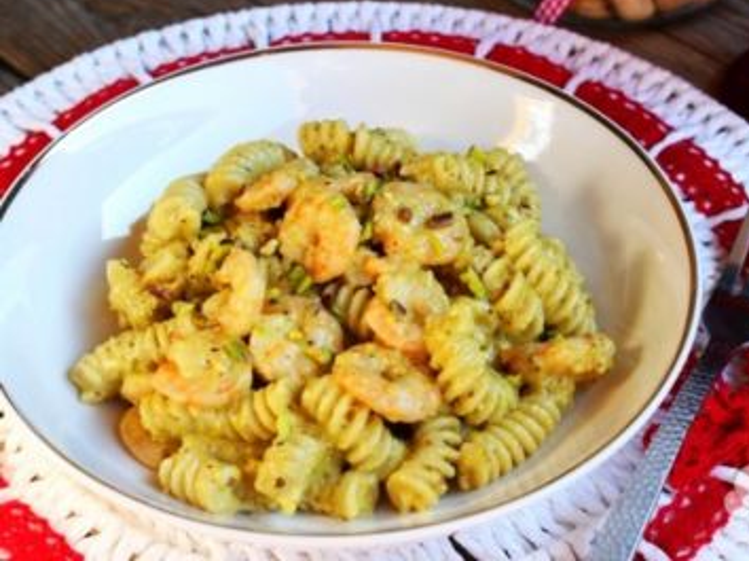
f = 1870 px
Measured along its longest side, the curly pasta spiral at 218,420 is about 42 mm.
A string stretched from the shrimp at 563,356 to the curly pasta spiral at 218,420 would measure 103 mm.
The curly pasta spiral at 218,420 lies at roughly 543 mm from the camera.
